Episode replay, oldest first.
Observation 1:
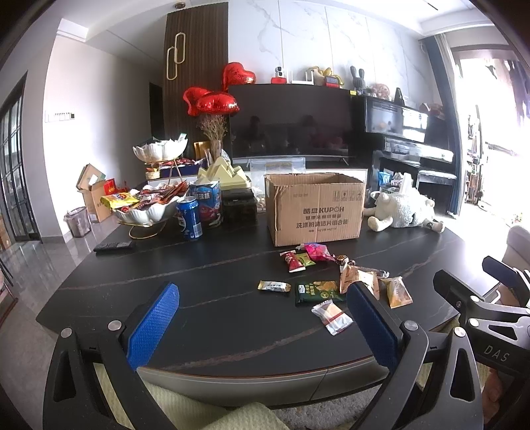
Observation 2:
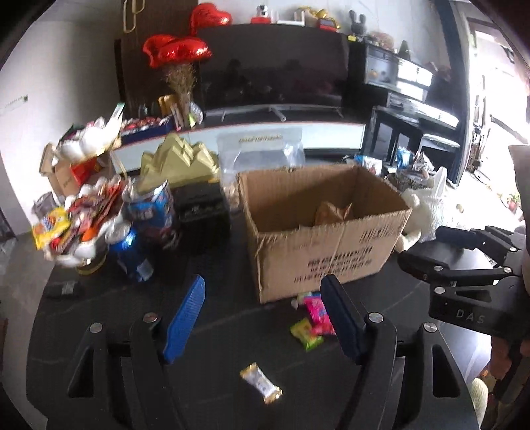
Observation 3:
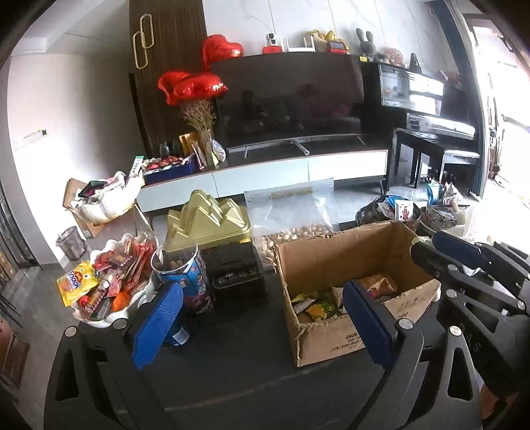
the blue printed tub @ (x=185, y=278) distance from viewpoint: 32.3 cm
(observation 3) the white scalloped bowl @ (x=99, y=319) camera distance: 25.8 cm
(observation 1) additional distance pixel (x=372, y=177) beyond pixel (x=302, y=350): 142.1 cm
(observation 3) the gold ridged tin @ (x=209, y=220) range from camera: 42.7 cm
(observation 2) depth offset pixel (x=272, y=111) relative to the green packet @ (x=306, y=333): 118.7 cm
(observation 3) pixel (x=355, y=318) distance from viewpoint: 9.4 cm
